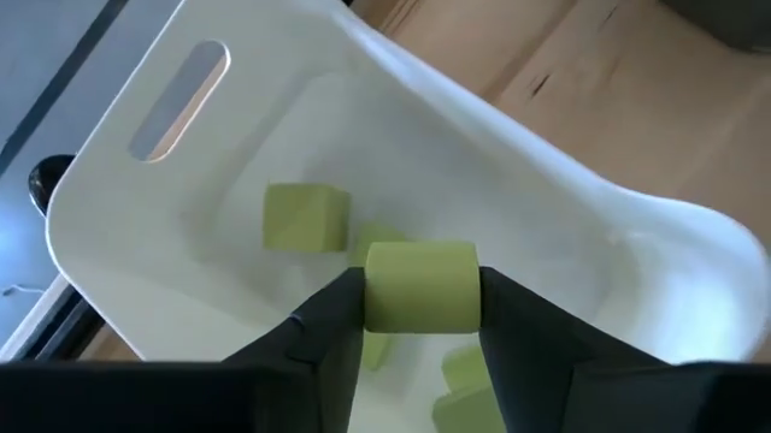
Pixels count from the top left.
Relative to the gripper, the white bin near (506, 158) is on the right.
the green block near (421, 285) is the destination; in depth from the camera, the white bin near (506, 158) goes closer
The answer for where the white bin near (506, 158) is vertically in the image relative to the green block near (421, 285) is up.
